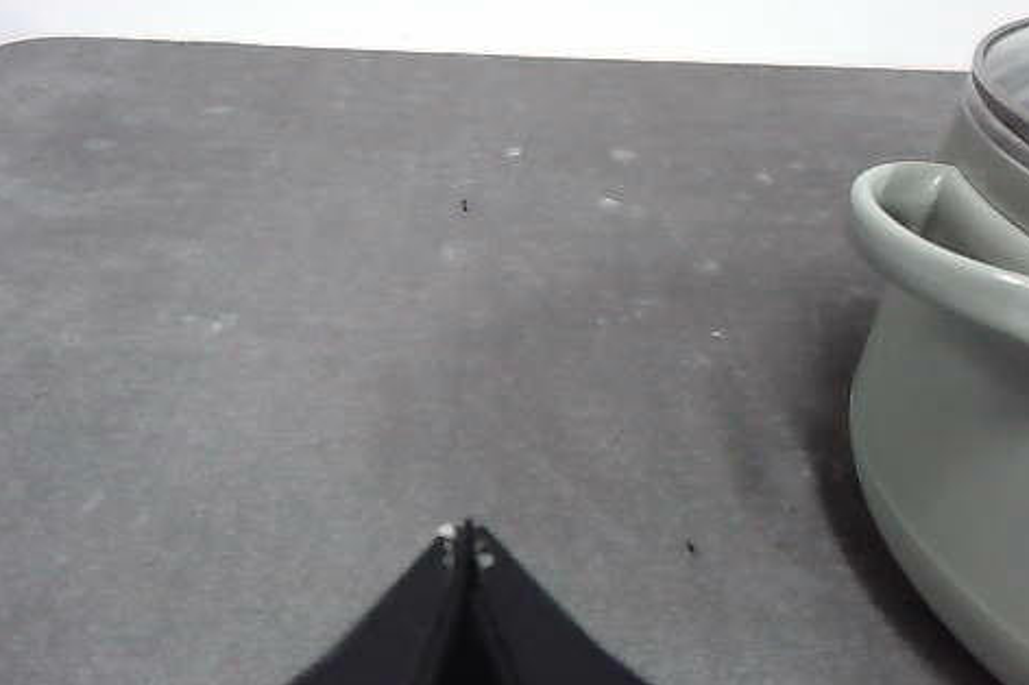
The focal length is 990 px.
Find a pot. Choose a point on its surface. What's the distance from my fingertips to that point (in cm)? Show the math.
Where the fingertips would meet: pixel (464, 560), depth ≈ 13.3 cm
Pot: pixel (999, 393), depth ≈ 22.5 cm
Forward = object depth - fingertip depth = 22.5 - 13.3 = 9.2 cm
Right of the fingertips ≈ 12.1 cm
Down from the fingertips ≈ -1.9 cm
Distance = √(forward² + right² + down²) = √(9.2² + 12.1² + (-1.9)²) = 15.3 cm
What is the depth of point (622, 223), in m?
0.502
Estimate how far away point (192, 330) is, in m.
0.400
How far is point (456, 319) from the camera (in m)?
0.416
